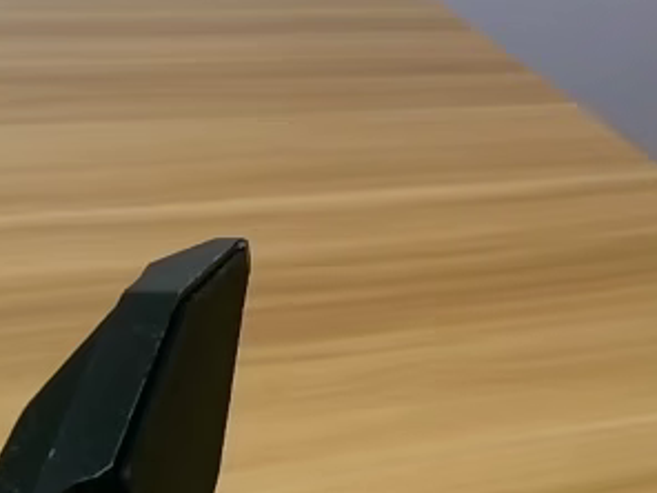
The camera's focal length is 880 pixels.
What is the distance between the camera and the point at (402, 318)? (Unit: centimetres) Approximately 40.4 centimetres.
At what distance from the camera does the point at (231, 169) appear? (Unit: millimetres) Approximately 589 millimetres.
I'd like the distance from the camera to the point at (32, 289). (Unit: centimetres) Approximately 44.1 centimetres.
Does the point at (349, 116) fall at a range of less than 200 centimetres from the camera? Yes.
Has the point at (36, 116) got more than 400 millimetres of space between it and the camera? Yes.
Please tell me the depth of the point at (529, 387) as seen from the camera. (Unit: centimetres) Approximately 34.8 centimetres.
